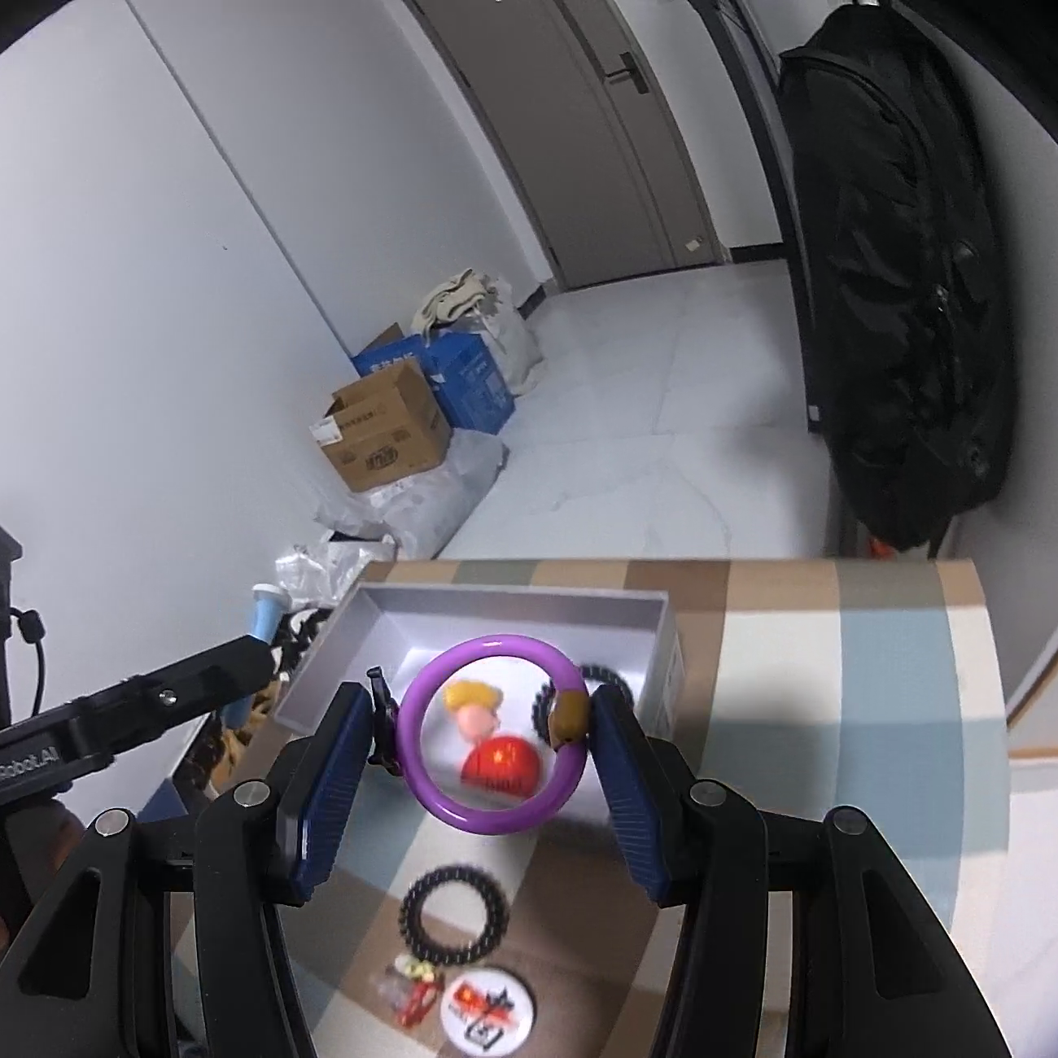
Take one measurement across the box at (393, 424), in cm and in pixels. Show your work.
Real span ≈ 29.3 cm
Edge pixels: (327, 457), (437, 403)
Span in pixels = sqrt((437 - 327)^2 + (457 - 403)^2) = 123 px
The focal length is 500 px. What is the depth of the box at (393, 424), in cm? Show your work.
Distance = focal length * real span / span in pixels = 500 * 29.3 / 123 = 119.1 cm
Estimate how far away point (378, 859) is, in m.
0.225
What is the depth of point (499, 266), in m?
1.948
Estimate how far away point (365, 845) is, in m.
0.234
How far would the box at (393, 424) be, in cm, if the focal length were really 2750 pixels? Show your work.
Distance = focal length * real span / span in pixels = 2750 * 29.3 / 123 = 655.1 cm
